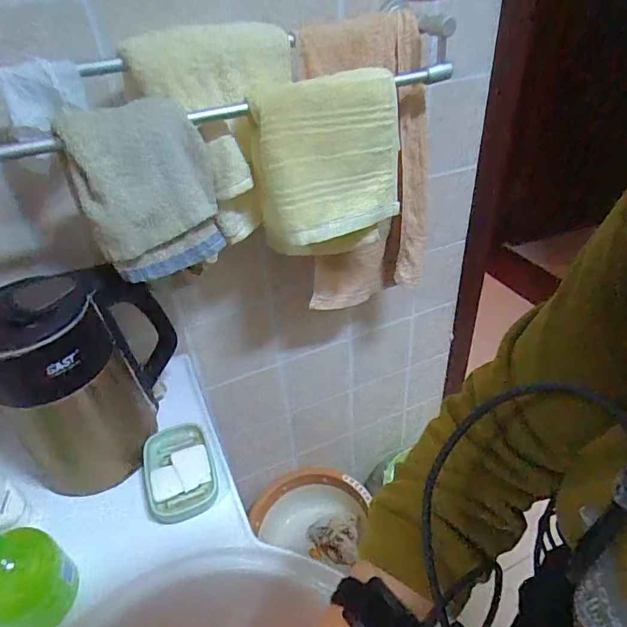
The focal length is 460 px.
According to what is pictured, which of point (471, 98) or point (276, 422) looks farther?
point (276, 422)

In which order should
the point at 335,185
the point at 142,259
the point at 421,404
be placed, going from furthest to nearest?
the point at 421,404 > the point at 335,185 > the point at 142,259

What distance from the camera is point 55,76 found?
0.451 meters

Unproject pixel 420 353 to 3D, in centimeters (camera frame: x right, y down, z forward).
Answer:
(24.0, 8.9, 102.6)

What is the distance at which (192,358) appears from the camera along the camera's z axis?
77.1cm

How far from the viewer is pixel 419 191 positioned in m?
0.662

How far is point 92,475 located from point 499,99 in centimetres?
80.9

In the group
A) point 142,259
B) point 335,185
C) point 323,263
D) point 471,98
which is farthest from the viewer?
point 471,98

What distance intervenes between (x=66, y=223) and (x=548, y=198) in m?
0.881

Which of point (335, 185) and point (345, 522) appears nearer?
point (335, 185)

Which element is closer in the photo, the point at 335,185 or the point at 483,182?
the point at 335,185

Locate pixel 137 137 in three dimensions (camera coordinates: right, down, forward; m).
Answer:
(-0.170, -0.170, 0.442)

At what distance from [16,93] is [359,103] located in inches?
13.88

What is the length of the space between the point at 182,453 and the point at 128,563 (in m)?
0.135

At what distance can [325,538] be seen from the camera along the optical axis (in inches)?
38.85

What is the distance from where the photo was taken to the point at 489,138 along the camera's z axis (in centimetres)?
77.5

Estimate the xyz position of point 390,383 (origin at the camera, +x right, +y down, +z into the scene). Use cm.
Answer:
(17.4, 15.9, 103.9)

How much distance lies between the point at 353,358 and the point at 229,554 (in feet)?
1.620

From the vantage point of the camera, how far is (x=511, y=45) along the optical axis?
27.21 inches

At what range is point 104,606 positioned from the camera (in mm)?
492

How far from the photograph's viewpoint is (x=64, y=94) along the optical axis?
1.503 feet

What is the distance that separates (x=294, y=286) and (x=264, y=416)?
0.316 meters

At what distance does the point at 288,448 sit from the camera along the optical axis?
1.000 m
